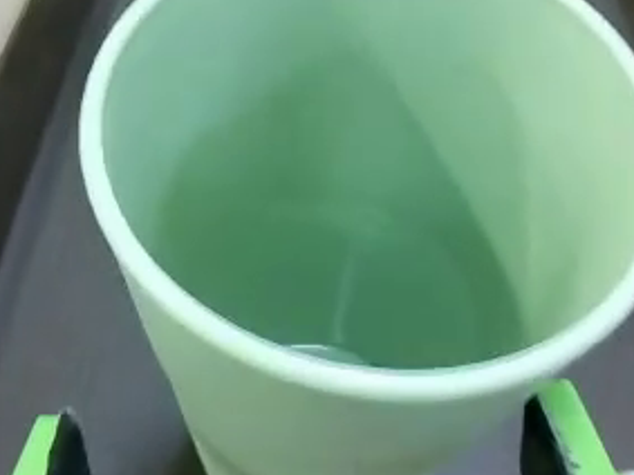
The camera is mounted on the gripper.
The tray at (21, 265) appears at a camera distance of 27.0 cm.
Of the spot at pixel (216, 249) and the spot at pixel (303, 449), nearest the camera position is the spot at pixel (303, 449).
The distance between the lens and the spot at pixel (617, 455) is 25.3 cm.
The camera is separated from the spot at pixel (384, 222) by 18.1 cm.
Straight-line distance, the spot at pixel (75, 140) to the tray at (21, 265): 5.8 cm.
